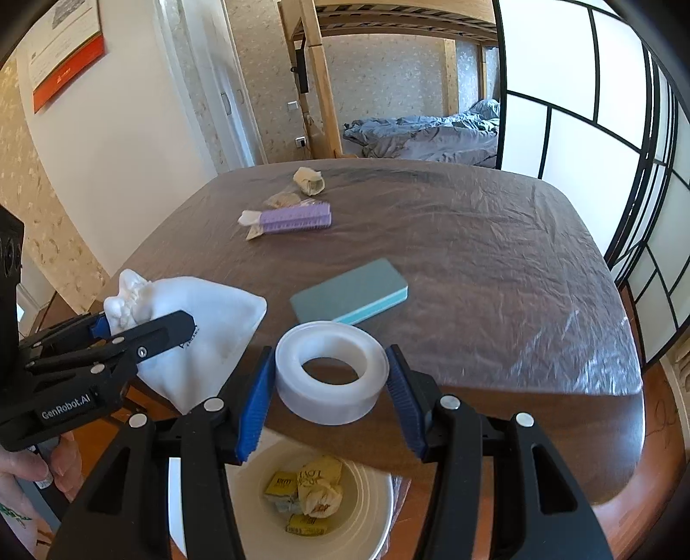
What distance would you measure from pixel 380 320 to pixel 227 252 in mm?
203

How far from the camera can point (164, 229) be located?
1.297 ft

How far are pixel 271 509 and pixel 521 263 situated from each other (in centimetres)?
52.7

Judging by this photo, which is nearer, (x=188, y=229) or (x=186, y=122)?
(x=188, y=229)

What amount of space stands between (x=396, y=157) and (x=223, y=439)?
1.454m

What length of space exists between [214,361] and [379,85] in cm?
287.5

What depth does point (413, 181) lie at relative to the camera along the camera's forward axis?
0.343m

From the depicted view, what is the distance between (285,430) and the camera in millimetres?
156

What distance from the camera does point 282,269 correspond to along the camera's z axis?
26.0 cm

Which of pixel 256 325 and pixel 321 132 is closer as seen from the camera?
pixel 256 325

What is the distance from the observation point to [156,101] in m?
0.415

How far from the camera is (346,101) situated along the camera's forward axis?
7.023 ft

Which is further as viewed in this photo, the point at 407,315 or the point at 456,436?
the point at 407,315

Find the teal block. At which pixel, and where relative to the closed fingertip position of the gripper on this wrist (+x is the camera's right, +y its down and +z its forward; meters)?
[349, 291], offset (0.011, -0.036, 0.077)

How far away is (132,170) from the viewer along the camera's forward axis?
0.520 metres

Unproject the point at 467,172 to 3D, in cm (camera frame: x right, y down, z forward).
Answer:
(20.8, -18.5, 34.7)

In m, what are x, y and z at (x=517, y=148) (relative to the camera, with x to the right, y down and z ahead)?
(0.828, -0.643, 0.857)

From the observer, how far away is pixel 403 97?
84.40 inches
